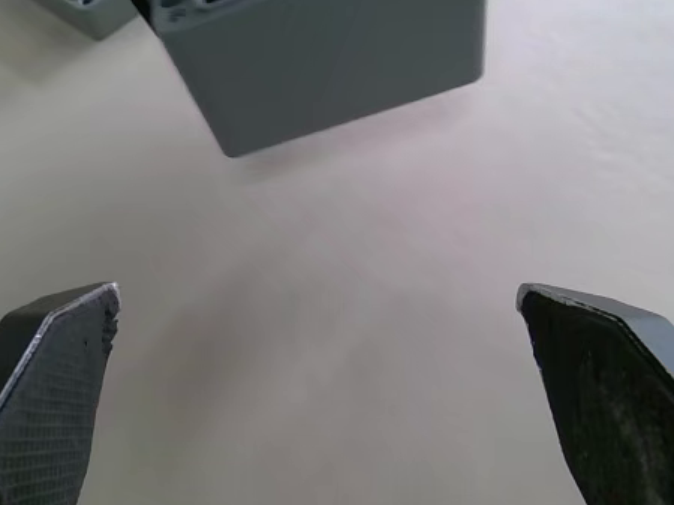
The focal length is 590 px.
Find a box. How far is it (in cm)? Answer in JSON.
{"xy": [327, 21], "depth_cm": 10.1}
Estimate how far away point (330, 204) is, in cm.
16.9
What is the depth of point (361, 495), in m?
0.124
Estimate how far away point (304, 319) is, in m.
0.150
